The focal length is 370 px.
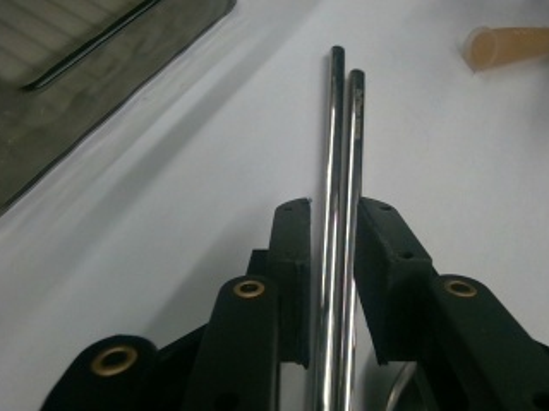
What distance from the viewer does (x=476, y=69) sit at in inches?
7.29

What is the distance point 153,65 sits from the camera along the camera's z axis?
14.8 cm

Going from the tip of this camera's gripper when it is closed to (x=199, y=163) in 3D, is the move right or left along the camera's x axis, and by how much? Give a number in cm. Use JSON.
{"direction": "left", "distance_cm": 4.5}

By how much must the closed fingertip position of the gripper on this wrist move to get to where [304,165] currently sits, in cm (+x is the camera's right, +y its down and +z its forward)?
(-0.5, -2.3, 3.4)

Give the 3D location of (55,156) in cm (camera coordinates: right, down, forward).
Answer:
(-7.2, -1.6, 12.8)

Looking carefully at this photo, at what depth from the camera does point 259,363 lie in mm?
52

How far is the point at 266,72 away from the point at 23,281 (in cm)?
11.9

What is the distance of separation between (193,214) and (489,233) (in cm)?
11.7

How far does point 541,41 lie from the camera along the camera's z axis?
0.623 ft

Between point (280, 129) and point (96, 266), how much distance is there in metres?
0.084

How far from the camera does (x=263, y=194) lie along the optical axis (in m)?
0.139

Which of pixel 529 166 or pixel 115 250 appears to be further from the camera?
pixel 529 166

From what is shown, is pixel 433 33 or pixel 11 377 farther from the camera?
pixel 433 33

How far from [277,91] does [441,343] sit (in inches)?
5.04

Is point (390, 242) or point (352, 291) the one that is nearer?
point (390, 242)

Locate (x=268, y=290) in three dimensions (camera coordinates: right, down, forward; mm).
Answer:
(-1, 15, 68)

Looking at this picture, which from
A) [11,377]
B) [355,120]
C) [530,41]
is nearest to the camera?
[11,377]

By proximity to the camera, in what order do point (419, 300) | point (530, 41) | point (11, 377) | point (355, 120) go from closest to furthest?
point (419, 300) < point (11, 377) < point (355, 120) < point (530, 41)

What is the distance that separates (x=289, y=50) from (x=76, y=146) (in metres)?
0.100

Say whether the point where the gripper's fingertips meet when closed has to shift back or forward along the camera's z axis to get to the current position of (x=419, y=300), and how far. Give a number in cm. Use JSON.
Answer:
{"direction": "back", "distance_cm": 4.3}

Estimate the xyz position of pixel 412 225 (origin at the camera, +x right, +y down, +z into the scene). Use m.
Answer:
(0.054, 0.008, 0.142)

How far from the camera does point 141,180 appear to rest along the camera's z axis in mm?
134

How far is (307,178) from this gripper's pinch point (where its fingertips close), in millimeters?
37

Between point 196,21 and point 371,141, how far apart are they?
89mm

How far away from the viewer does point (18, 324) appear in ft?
0.359

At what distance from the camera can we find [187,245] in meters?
0.126

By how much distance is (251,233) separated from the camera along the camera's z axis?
5.17 inches
